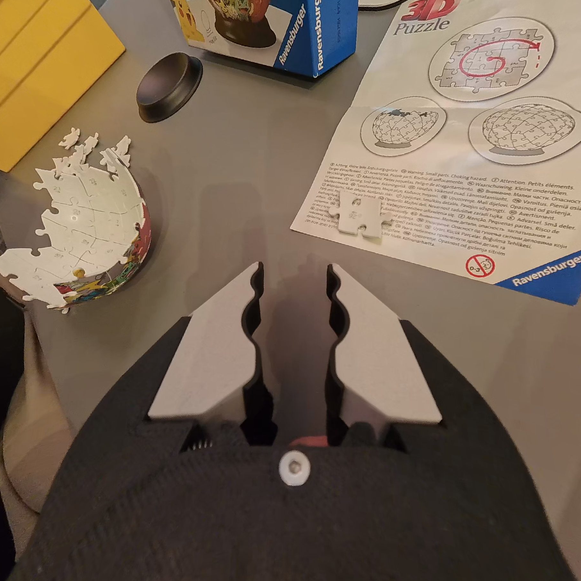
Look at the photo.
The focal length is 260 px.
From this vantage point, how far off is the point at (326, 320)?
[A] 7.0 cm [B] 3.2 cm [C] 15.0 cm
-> [C] 15.0 cm
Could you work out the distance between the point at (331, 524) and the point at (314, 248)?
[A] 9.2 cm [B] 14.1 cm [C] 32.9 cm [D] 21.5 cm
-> [B] 14.1 cm
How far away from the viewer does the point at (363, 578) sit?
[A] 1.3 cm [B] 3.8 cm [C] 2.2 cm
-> [B] 3.8 cm
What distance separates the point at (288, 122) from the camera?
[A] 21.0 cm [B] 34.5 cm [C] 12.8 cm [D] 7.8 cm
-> [A] 21.0 cm
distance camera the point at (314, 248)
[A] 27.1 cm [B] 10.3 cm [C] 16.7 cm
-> [C] 16.7 cm
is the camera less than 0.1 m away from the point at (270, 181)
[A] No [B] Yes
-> [A] No
